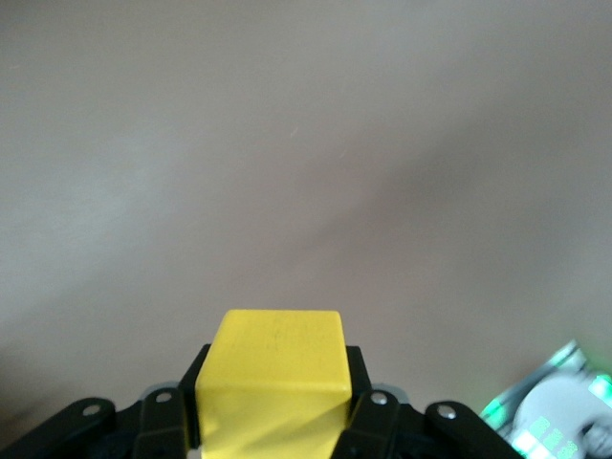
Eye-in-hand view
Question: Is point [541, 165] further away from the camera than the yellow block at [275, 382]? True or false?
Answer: true

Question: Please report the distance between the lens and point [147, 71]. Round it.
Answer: 43 centimetres

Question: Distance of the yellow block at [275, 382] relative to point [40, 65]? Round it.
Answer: 48 centimetres

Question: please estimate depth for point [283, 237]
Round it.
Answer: 49 centimetres

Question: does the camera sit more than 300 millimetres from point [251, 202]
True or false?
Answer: true

